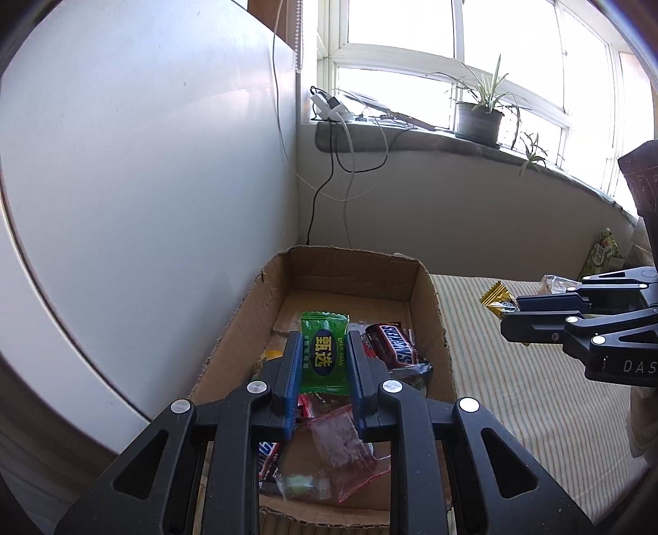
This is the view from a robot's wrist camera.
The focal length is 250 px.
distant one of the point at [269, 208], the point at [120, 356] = the point at [269, 208]
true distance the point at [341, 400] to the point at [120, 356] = 167 mm
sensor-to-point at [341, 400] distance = 183 mm
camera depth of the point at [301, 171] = 607 mm
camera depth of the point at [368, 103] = 860 mm
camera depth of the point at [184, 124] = 164 mm
